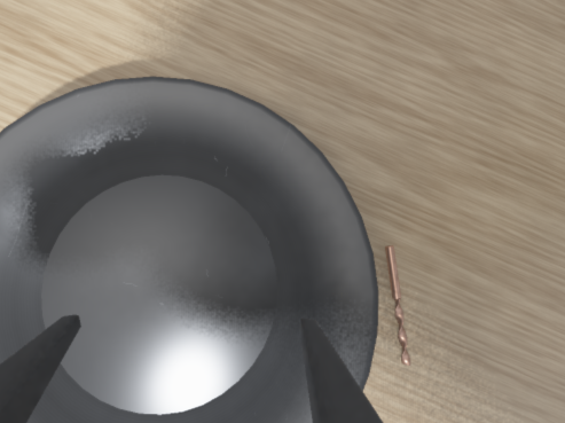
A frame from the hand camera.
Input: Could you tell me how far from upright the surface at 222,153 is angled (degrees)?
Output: around 62 deg
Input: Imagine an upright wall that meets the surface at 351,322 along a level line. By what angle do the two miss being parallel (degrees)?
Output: around 60 deg
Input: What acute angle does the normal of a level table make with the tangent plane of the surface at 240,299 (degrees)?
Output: around 90 deg
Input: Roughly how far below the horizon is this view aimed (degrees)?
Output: around 83 deg
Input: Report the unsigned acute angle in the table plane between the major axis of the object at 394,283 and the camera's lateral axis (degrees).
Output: around 83 deg
